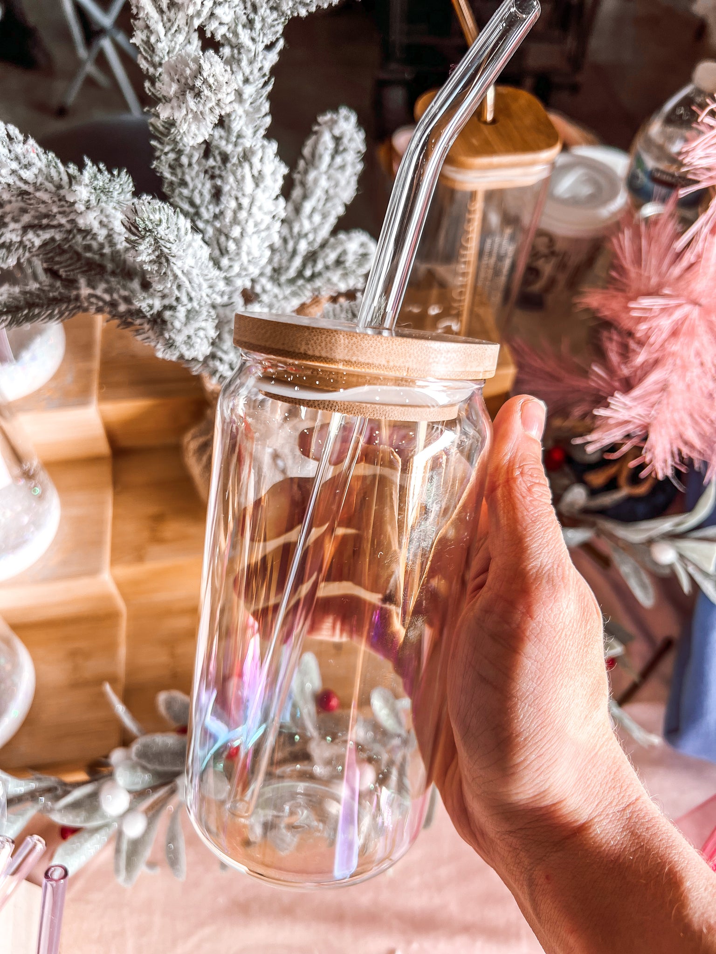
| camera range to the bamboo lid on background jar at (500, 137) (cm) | 56 |
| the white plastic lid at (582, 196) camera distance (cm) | 68 |
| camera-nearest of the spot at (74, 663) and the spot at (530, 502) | spot at (530, 502) |
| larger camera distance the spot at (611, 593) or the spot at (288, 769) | spot at (611, 593) |
